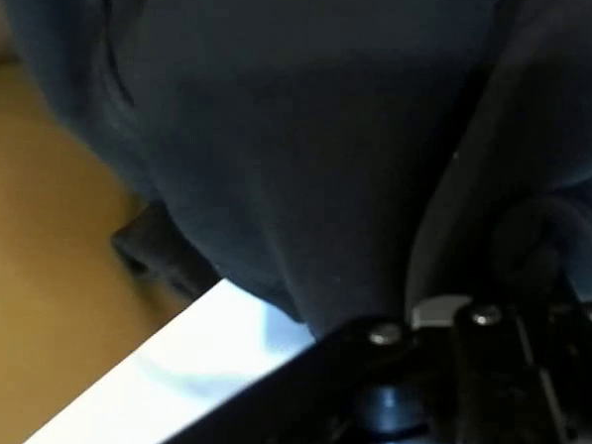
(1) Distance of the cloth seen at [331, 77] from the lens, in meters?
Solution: That's 0.159 meters.
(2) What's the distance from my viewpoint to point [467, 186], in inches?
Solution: It's about 6.0 inches away.
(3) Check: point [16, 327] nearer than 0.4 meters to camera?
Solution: yes
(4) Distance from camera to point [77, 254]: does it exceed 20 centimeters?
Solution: yes
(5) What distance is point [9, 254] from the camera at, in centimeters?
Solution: Maybe 30.5 centimeters.
